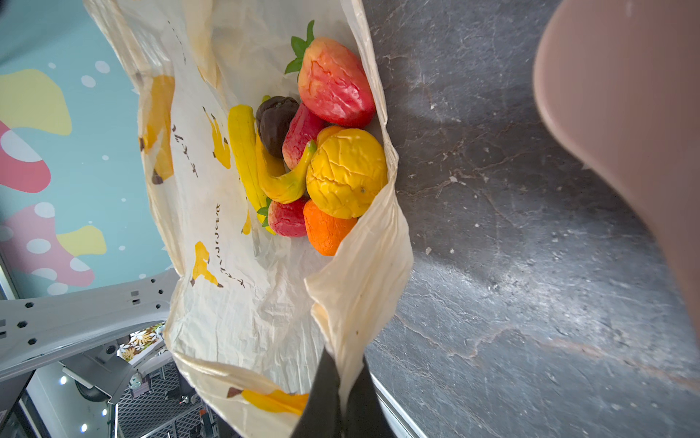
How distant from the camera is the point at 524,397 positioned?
153 mm

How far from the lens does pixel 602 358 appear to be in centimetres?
12.2

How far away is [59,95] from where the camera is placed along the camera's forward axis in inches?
18.40

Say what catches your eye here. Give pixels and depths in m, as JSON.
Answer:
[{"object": "orange tangerine", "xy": [325, 230], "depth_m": 0.226}, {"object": "wrinkled yellow round fruit", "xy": [347, 174], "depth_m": 0.182}, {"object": "large red strawberry", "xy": [332, 83], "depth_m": 0.189}, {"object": "dark brown round fruit", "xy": [274, 121], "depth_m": 0.252}]

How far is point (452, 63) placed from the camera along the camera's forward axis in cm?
15.5

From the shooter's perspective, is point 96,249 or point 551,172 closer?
point 551,172

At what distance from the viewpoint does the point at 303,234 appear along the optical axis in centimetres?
28.3

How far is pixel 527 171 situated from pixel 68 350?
1.799 feet

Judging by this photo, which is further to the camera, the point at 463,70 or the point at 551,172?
the point at 463,70

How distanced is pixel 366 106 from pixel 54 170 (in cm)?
66.8

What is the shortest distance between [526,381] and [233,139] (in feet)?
1.152

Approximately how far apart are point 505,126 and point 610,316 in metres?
0.101

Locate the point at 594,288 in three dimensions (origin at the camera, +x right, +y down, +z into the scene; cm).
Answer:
(12.3, 3.5, 12.1)

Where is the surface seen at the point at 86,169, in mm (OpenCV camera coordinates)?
(-545, -85, 517)

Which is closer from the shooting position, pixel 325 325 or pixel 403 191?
pixel 325 325

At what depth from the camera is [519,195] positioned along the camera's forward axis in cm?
13.9

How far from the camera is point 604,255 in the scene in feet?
0.381

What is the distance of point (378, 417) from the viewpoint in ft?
0.214
